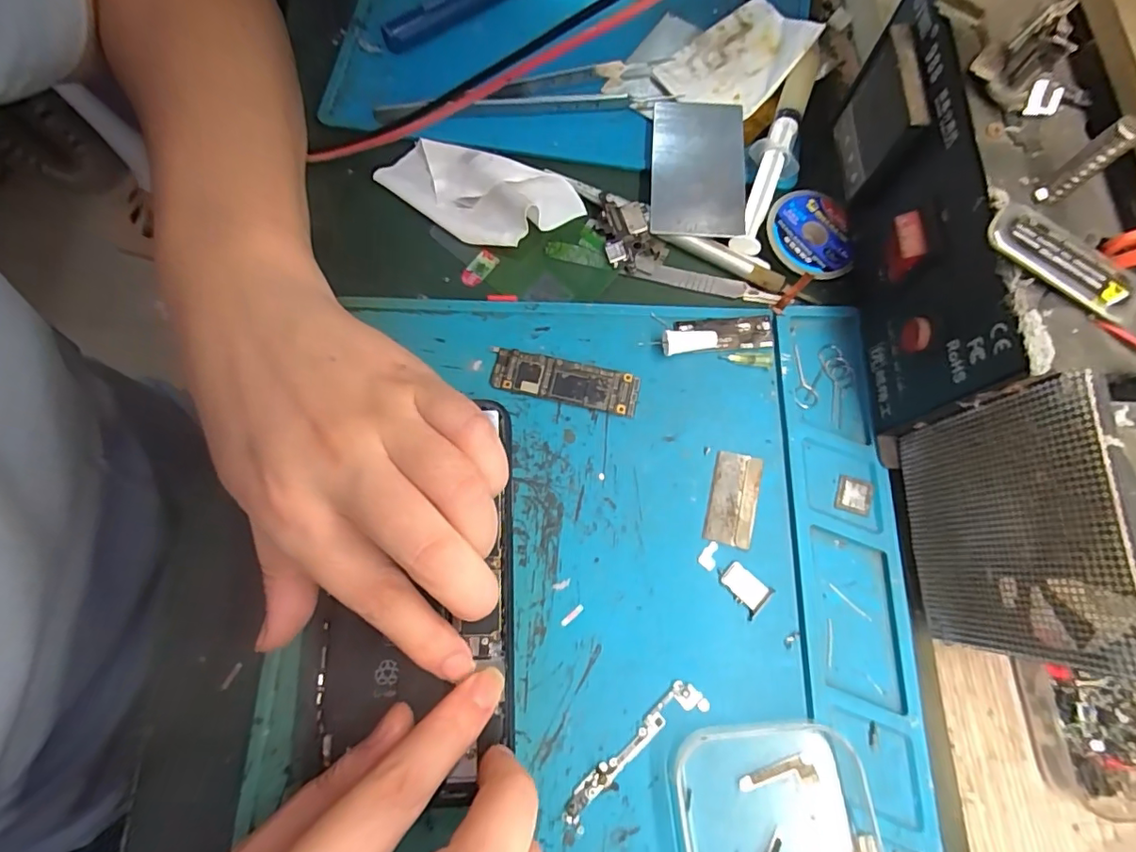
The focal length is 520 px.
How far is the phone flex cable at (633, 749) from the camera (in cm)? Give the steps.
Endpoints: (563, 814), (701, 691)
Physical size ≈ 6.7 cm
Size in pixels = sqrt((701 - 563)^2 + (814 - 691)^2) = 185 px
Depth = focal length * physical size / size in pixels = 520 * 6.7 / 185 = 18.8 cm
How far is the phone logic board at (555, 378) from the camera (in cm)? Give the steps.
Endpoints: (493, 367), (637, 397)
Physical size ≈ 6.5 cm
Size in pixels = sqrt((637 - 493)^2 + (397 - 367)^2) = 147 px
Depth = focal length * physical size / size in pixels = 520 * 6.5 / 147 = 23.0 cm
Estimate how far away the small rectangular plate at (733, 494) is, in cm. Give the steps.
Endpoints: (741, 454), (725, 545)
Physical size ≈ 3.8 cm
Size in pixels = sqrt((741 - 725)^2 + (545 - 454)^2) = 92 px
Depth = focal length * physical size / size in pixels = 520 * 3.8 / 92 = 21.5 cm
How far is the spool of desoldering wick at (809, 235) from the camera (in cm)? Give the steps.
Endpoints: (814, 190), (814, 278)
Physical size ≈ 4.1 cm
Size in pixels = 278 - 190 = 88 px
Depth = focal length * physical size / size in pixels = 520 * 4.1 / 88 = 24.2 cm
